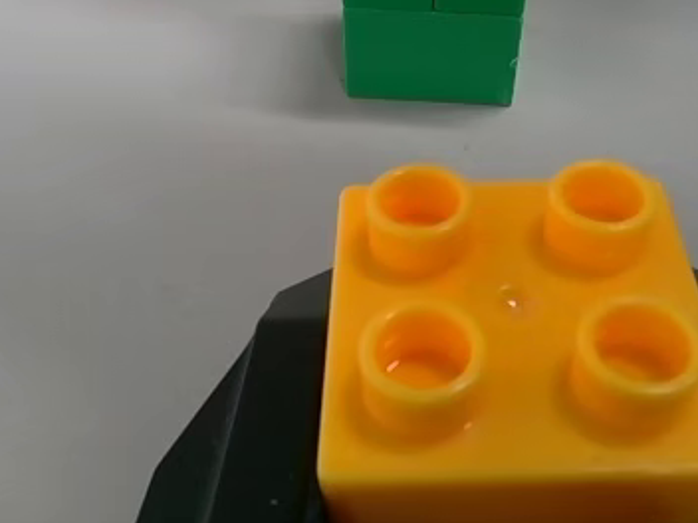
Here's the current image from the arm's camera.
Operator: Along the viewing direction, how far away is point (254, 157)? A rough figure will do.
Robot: In this image, the depth of point (254, 157) is roughly 14 cm.
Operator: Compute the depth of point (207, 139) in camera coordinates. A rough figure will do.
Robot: Point (207, 139) is at a depth of 14 cm.
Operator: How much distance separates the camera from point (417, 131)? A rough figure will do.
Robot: The depth of point (417, 131) is 14 cm.
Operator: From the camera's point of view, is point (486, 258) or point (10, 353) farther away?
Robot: Seen from the camera, of point (10, 353) and point (486, 258) the further one is point (10, 353).
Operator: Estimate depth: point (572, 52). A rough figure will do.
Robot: The image puts point (572, 52) at a depth of 16 cm.
